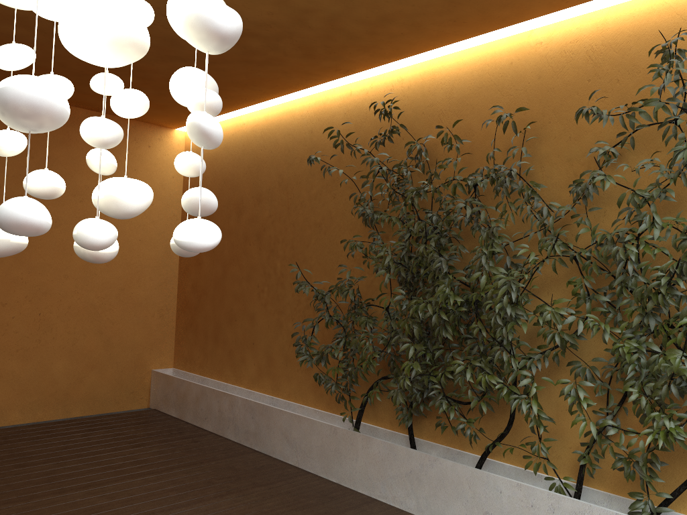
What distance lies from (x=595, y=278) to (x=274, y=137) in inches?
125

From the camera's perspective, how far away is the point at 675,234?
9.09 ft

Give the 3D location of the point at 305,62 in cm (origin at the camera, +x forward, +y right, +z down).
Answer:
(428, -27, -141)

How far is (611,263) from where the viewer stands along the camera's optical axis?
2.89 meters

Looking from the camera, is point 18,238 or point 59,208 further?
point 59,208

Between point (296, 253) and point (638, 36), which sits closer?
point (638, 36)

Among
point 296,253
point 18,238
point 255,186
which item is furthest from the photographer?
point 255,186

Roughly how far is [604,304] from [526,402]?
64 cm

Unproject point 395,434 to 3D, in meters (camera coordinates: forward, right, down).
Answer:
(4.14, 0.36, 1.23)

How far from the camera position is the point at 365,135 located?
454cm

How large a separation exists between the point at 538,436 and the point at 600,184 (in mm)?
1389

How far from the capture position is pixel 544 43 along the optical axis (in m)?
3.51

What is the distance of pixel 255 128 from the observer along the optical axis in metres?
5.61

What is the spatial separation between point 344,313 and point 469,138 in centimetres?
163

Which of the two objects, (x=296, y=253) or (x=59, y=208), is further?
(x=59, y=208)

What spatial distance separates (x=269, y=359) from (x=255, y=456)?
2.86 feet

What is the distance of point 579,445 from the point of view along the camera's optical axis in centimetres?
323

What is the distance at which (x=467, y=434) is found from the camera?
3368 millimetres

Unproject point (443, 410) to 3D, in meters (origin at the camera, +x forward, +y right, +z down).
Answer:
(3.44, 0.58, 0.88)

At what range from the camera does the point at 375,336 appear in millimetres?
3732

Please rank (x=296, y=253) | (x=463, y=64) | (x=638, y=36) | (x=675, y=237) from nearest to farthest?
(x=675, y=237) → (x=638, y=36) → (x=463, y=64) → (x=296, y=253)

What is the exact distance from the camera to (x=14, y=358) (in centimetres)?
540

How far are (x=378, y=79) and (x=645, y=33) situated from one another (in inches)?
74.9
